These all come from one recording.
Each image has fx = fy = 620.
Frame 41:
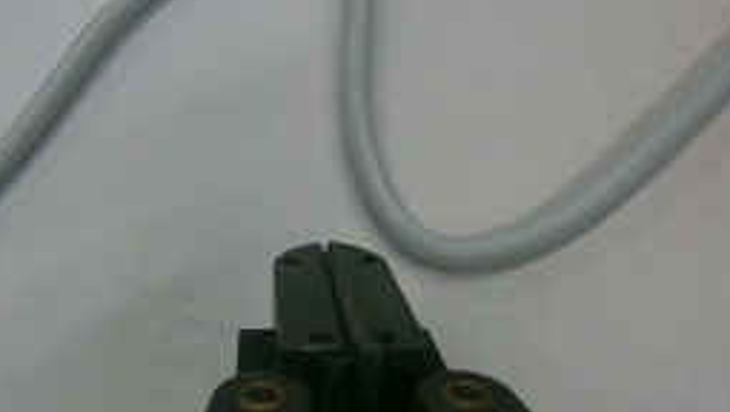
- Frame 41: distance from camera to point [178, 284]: 13.9 centimeters
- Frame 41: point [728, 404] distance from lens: 13.7 centimeters
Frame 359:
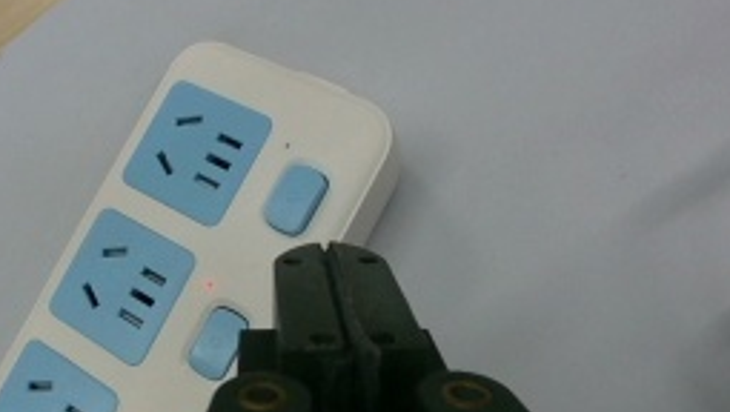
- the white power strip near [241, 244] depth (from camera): 15.9 centimeters
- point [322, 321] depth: 8.8 centimeters
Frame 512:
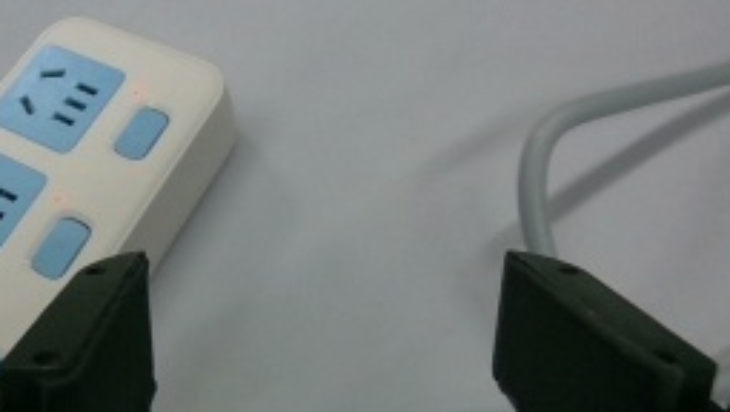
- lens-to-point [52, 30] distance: 19.9 centimeters
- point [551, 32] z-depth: 24.3 centimeters
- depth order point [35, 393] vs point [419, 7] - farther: point [419, 7]
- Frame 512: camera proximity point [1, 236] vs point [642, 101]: point [1, 236]
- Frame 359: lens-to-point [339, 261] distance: 11.6 centimeters
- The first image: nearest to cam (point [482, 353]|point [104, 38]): point [482, 353]
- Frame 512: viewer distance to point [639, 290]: 19.7 centimeters
